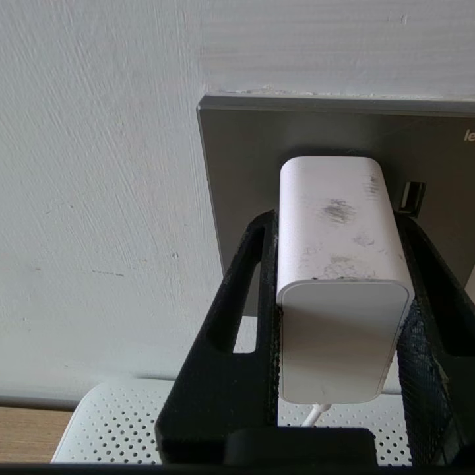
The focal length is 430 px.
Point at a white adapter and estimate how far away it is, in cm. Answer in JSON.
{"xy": [346, 294], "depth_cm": 9.0}
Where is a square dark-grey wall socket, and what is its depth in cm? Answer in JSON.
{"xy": [445, 146], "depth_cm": 10.9}
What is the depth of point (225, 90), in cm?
11.1
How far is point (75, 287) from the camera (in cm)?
17.5
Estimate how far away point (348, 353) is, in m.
0.106
